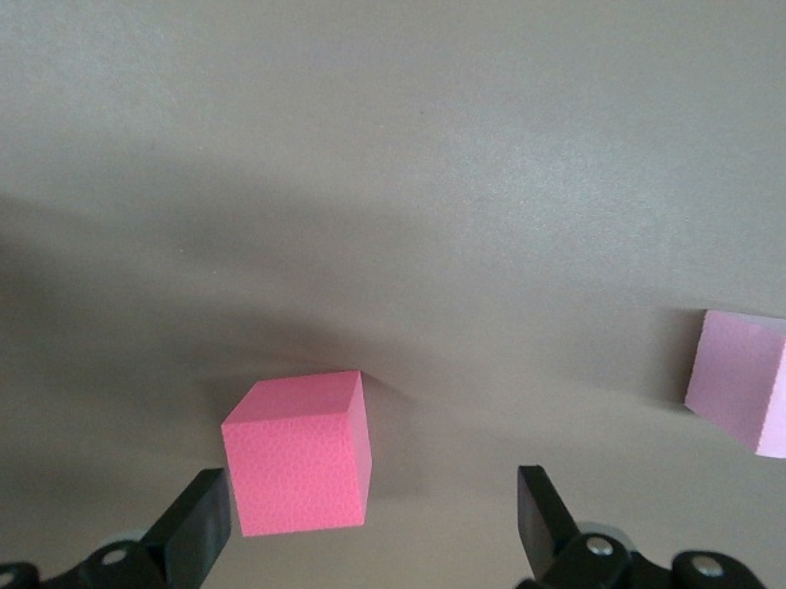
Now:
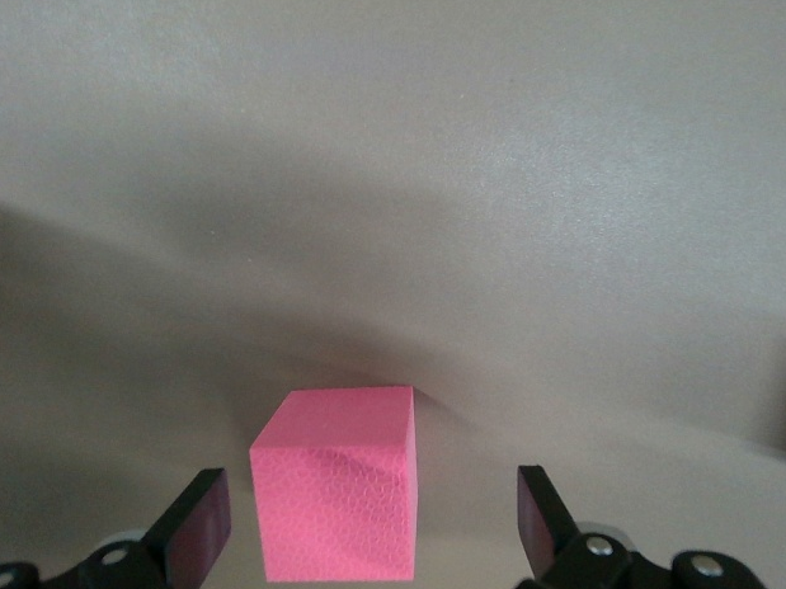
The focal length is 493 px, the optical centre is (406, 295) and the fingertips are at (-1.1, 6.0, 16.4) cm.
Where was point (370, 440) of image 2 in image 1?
[322, 412]
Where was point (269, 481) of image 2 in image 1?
[239, 451]
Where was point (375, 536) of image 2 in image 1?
[329, 490]
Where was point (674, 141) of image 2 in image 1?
[557, 154]
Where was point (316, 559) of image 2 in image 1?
[283, 514]
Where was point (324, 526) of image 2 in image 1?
[287, 485]
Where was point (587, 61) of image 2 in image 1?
[480, 93]
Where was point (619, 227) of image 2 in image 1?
[519, 226]
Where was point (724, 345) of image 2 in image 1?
[614, 318]
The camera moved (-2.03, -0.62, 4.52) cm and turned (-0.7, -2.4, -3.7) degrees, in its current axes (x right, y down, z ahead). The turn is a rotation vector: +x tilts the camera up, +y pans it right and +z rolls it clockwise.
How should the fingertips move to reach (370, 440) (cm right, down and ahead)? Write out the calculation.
In image 1: (322, 412)
Lens distortion: small
Without the rotation = (322, 412) rotated by (0.7, 2.4, 3.7) degrees = (336, 400)
Shift in y = 400 − 440 = -40 px
Pixels from centre = 400 − 295 = 105 px
Depth = (focal length × move down − pixels from centre × move ahead) ÷ shift = (493 × (-0.62) − 105 × 4.52) ÷ (-40) = (-305.66 − 474.6) ÷ (-40) = -780.26 ÷ (-40) = 19.5 cm
Right of the camera = (x − centre x) × depth ÷ focal length = (370 − 406) × 19.5 ÷ 493 = -1.4 cm
Down from the camera = (y − centre y) × depth ÷ focal length = (440 − 295) × 19.5 ÷ 493 = 5.7 cm
Offset = (right, down, depth) − fingertips = (-1.4, 5.7, 19.5) − (-1.1, 6.0, 16.4) = (-0.3, -0.3, 3.1) cm
Between the fingers? no
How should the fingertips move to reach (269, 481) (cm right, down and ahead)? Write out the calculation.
In image 1: (239, 451)
Lens distortion: small
Without the rotation = (239, 451) rotated by (0.7, 2.4, 3.7) degrees = (253, 432)
Shift in y = 432 − 481 = -49 px
Pixels from centre = 432 − 295 = 137 px
Depth = (focal length × move down − pixels from centre × move ahead) ÷ shift = (493 × (-0.62) − 137 × 4.52) ÷ (-49) = (-305.66 − 619.24) ÷ (-49) = -924.9 ÷ (-49) = 18.9 cm
Right of the camera = (x − centre x) × depth ÷ focal length = (269 − 406) × 18.9 ÷ 493 = -5.3 cm
Down from the camera = (y − centre y) × depth ÷ focal length = (481 − 295) × 18.9 ÷ 493 = 7.1 cm
Offset = (right, down, depth) − fingertips = (-5.3, 7.1, 18.9) − (-1.1, 6.0, 16.4) = (-4.2, 1.1, 2.5) cm
Between the fingers? no
